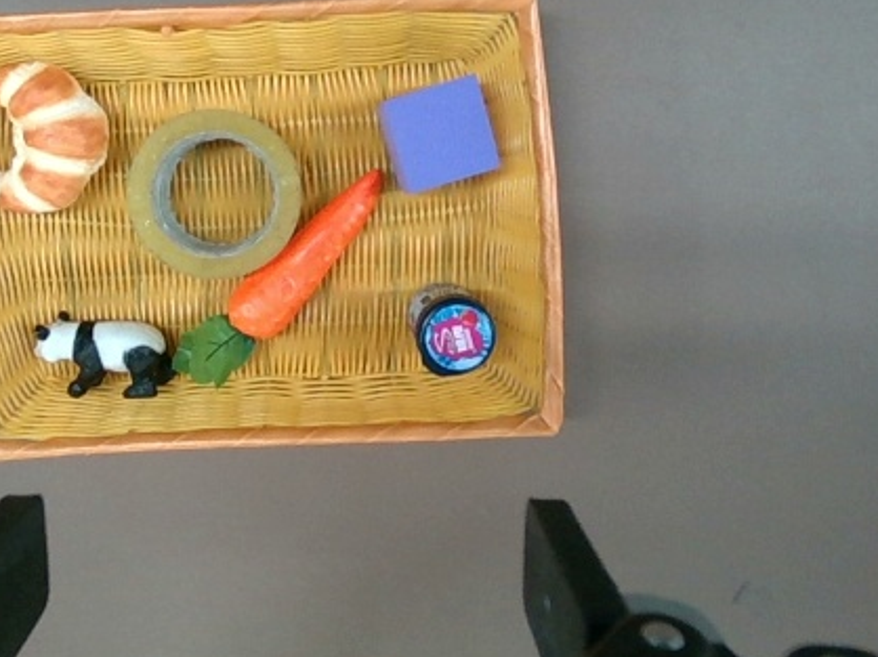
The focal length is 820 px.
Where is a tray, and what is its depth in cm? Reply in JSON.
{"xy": [351, 80], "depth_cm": 56.5}
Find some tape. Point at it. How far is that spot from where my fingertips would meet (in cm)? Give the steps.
Where the fingertips would meet: at (285, 547), depth ≈ 16.4 cm
Tape: at (217, 255), depth ≈ 53.4 cm
Ahead = object depth - fingertip depth = 53.4 - 16.4 = 37.0 cm
Right of the fingertips ≈ -6.8 cm
Down from the fingertips ≈ -5.2 cm
Distance = √(ahead² + right² + down²) = √(37.0² + (-6.8)² + (-5.2)²) = 38.0 cm
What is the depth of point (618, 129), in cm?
57.2
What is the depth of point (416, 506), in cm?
59.8
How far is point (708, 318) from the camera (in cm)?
58.5
